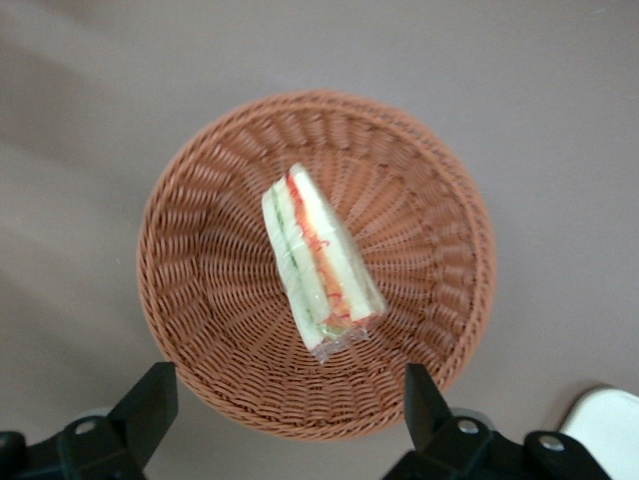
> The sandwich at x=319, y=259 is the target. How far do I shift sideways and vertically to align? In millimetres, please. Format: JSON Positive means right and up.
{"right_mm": 11, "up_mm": 25}
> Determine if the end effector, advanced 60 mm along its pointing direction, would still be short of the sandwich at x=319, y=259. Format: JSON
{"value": true}
